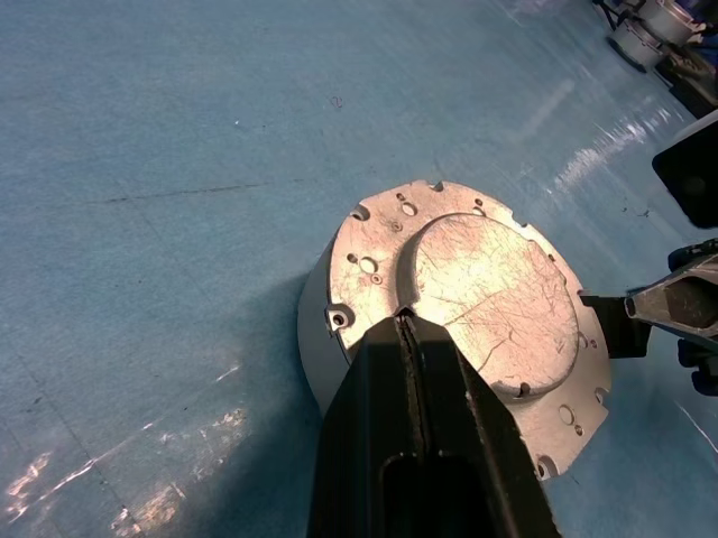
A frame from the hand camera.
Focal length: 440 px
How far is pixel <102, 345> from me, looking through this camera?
0.118 m

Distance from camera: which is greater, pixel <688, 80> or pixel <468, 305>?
pixel <688, 80>

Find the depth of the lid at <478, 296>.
0.120 m

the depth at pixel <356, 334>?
0.107 m

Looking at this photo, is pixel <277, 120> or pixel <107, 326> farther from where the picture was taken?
pixel <277, 120>

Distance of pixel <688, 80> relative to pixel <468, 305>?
0.767 m

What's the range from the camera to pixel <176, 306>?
0.134 m

